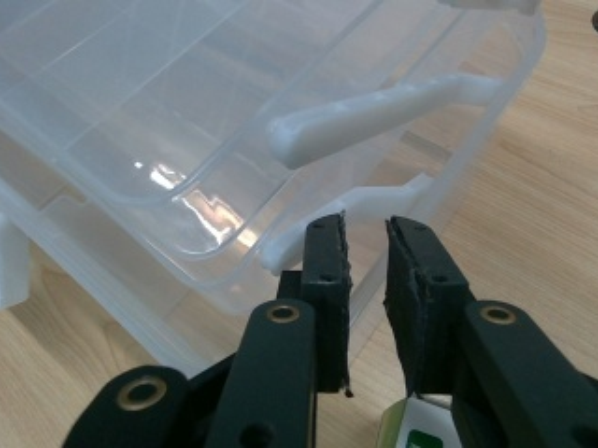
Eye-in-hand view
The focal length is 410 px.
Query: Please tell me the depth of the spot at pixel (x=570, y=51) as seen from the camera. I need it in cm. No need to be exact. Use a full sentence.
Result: The spot at pixel (x=570, y=51) appears at a camera distance of 28 cm.
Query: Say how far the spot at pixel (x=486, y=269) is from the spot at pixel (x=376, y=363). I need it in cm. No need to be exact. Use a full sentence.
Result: In the real scene, the spot at pixel (x=486, y=269) and the spot at pixel (x=376, y=363) are separated by 8 cm, point to point.
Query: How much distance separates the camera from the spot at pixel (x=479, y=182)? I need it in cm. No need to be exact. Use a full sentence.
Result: Looking through the camera, the spot at pixel (x=479, y=182) is about 24 cm away.
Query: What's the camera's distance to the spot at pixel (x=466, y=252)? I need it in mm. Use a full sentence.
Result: The distance between the lens and the spot at pixel (x=466, y=252) is 215 mm.
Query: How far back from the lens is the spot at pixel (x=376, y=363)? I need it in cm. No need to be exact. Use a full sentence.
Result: Measured from the camera, the spot at pixel (x=376, y=363) is 19 cm away.
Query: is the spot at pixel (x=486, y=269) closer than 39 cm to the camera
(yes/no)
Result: Yes.
